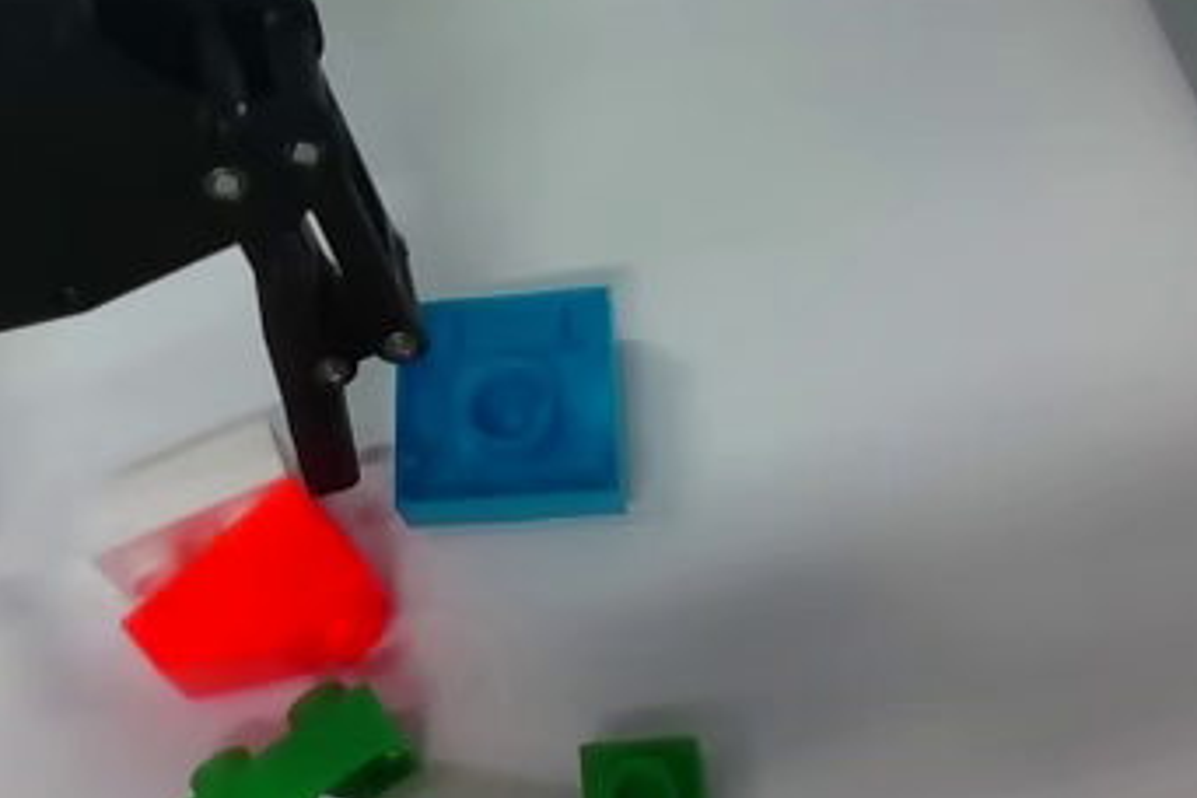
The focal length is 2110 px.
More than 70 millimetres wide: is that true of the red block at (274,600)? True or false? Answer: False.
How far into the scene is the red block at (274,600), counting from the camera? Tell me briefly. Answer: In this image, the depth of the red block at (274,600) is roughly 11.4 inches.
